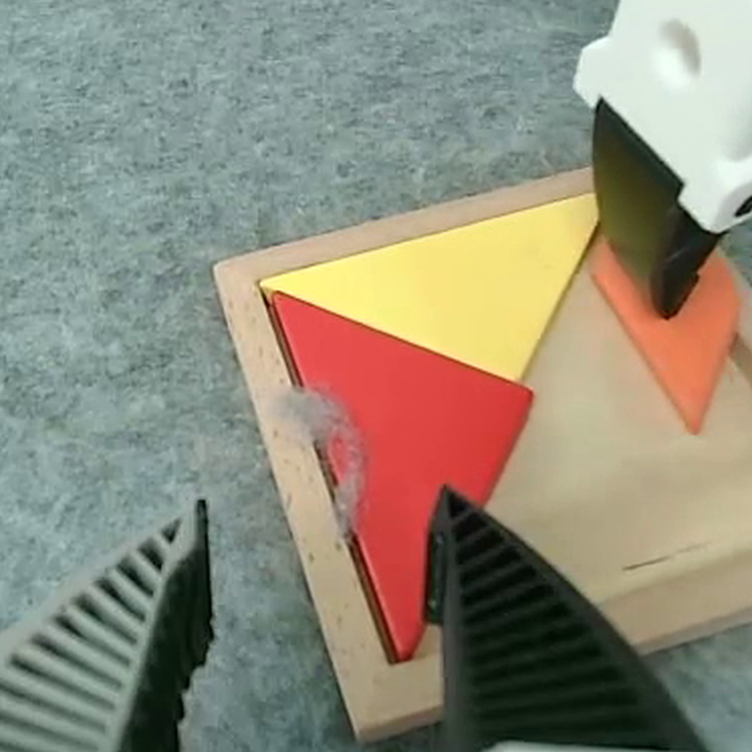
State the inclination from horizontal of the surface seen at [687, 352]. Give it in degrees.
Around 5°.

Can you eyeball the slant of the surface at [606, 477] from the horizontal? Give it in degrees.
Around 1°.

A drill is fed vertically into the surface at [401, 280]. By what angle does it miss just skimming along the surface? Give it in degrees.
Around 89°.

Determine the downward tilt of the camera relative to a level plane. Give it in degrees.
Around 56°.

